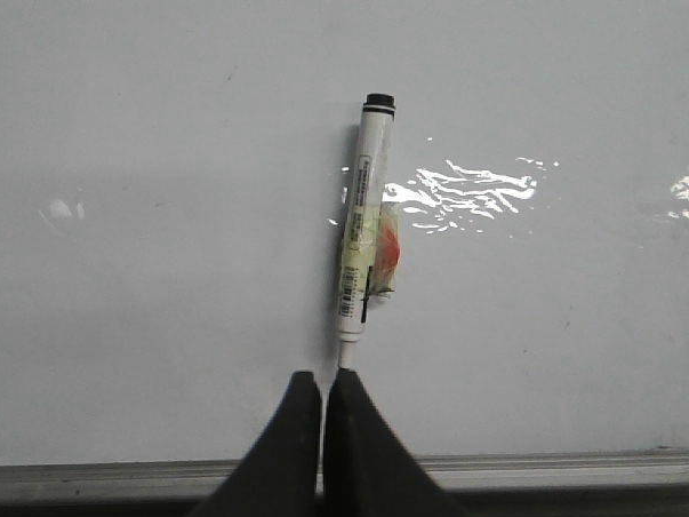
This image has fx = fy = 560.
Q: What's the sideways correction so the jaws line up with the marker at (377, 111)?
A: 0.026 m to the right.
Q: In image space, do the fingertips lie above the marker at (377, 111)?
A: No.
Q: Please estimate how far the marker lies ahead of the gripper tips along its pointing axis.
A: Roughly 0.155 m.
